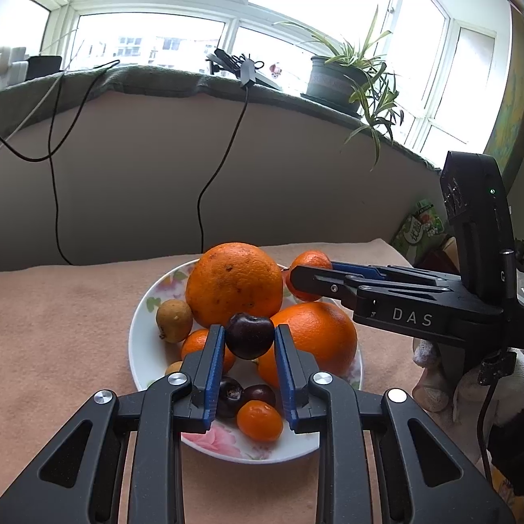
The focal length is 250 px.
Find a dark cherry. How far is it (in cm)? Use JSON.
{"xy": [248, 335], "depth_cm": 11.3}
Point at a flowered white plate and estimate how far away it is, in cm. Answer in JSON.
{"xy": [150, 355], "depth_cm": 14.8}
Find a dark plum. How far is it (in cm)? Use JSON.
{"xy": [262, 391], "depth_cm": 13.9}
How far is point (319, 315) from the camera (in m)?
0.153
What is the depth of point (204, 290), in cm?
16.4
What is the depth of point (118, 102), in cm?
22.5
